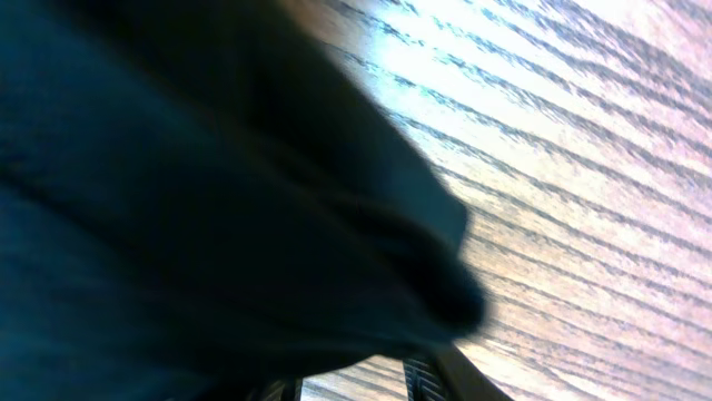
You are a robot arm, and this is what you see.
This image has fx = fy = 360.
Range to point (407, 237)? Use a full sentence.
Point (407, 237) has a depth from the camera of 10.2 cm.
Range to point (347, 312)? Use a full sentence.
Point (347, 312) has a depth from the camera of 10.0 cm.
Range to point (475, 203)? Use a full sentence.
Point (475, 203) has a depth from the camera of 10.3 cm.
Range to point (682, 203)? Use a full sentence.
Point (682, 203) has a depth from the camera of 11.2 cm.
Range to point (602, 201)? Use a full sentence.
Point (602, 201) has a depth from the camera of 10.8 cm.
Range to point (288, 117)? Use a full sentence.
Point (288, 117) has a depth from the camera of 8.8 cm.
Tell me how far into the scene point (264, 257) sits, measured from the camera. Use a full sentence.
The estimated depth of point (264, 257) from the camera is 9.5 cm.
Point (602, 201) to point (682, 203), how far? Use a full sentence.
The distance of point (602, 201) from point (682, 203) is about 2.8 cm.
